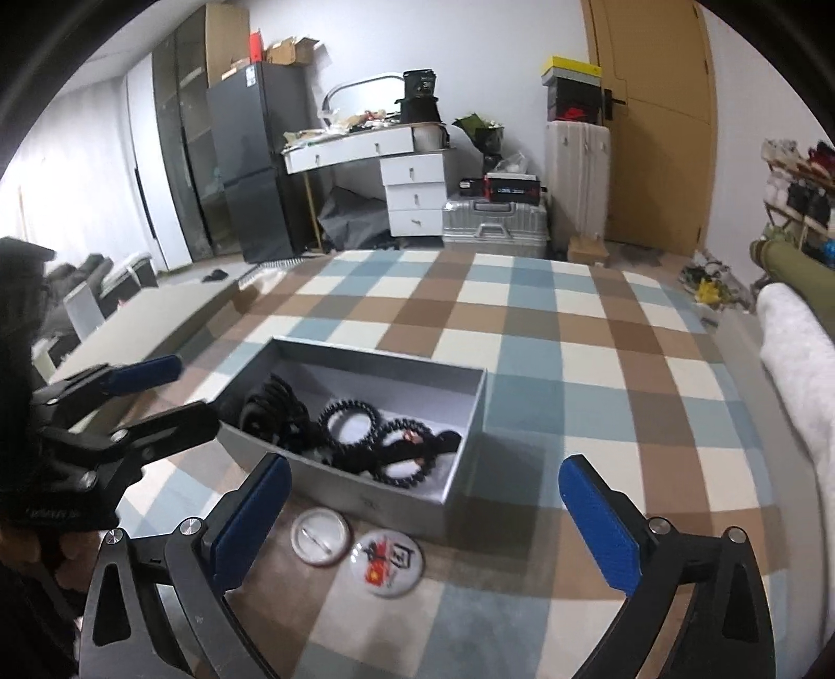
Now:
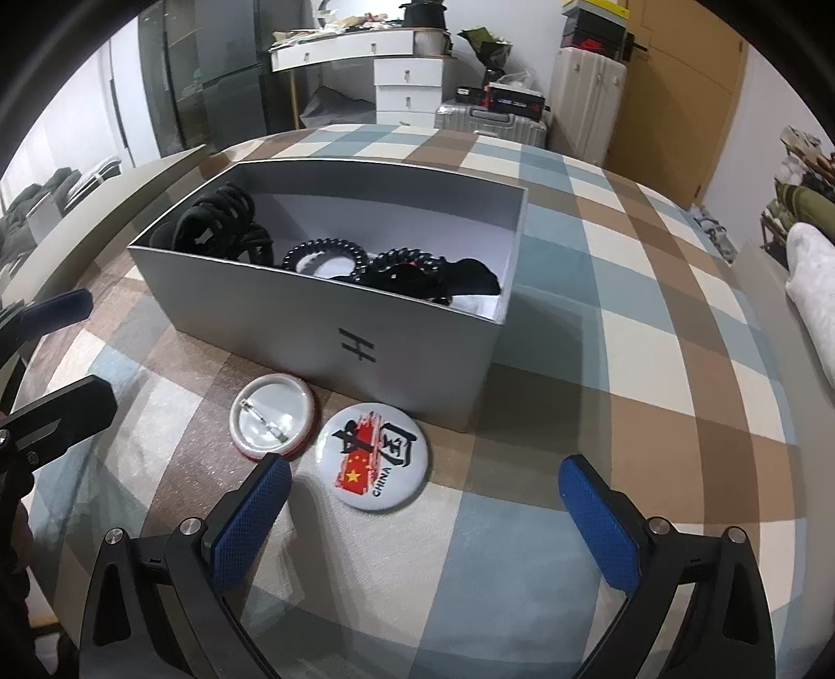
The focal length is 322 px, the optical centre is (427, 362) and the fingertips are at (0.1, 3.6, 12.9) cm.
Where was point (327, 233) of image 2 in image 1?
[348, 394]
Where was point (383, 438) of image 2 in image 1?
[392, 553]
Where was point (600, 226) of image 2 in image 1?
[578, 345]
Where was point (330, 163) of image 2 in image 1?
[342, 350]
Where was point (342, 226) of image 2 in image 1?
[357, 390]
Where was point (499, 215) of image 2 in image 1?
[468, 389]
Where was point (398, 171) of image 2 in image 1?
[393, 360]
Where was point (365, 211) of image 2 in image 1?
[373, 382]
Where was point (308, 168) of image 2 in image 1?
[327, 352]
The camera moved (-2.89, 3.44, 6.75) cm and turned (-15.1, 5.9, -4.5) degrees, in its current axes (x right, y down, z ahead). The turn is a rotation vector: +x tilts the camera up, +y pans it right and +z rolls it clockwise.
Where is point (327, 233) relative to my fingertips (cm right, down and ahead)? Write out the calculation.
Same point in image 1: (348, 394)
Lens distortion: too large to triangulate
Estimated depth ~ 18.4 cm
Right of the camera ~ -6.3 cm
Down from the camera ~ -8.2 cm
Offset = (right, down, depth) - fingertips = (-6.3, -8.2, 18.4) - (0.1, 3.6, 12.9) = (-6.4, -11.8, 5.5) cm
Would closing now pinch that exact spot? no
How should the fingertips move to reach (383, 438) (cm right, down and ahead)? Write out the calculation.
Same point in image 1: (392, 553)
Lens distortion: too large to triangulate
Estimated depth ~ 11.8 cm
Right of the camera = (x - centre x) * depth / focal length = (383 - 427) * 11.8 / 322 = -1.6 cm
Down from the camera = (y - centre y) * depth / focal length = (438 - 362) * 11.8 / 322 = 2.8 cm
Offset = (right, down, depth) - fingertips = (-1.6, 2.8, 11.8) - (0.1, 3.6, 12.9) = (-1.7, -0.8, -1.1) cm
Would closing now pinch that exact spot? maybe
